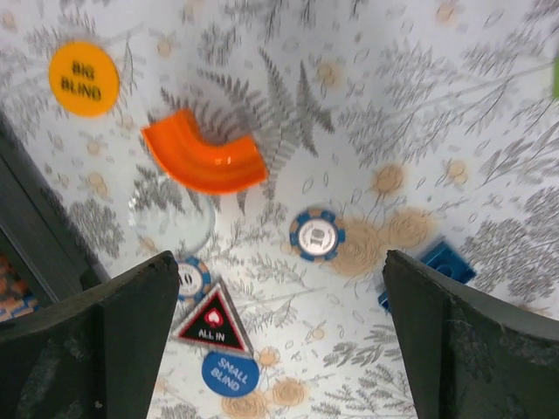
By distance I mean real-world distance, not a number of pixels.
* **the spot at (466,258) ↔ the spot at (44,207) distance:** 30.7 cm
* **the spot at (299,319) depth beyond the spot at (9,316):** 5.6 cm
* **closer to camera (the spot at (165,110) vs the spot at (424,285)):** the spot at (424,285)
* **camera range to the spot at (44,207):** 27.2 cm
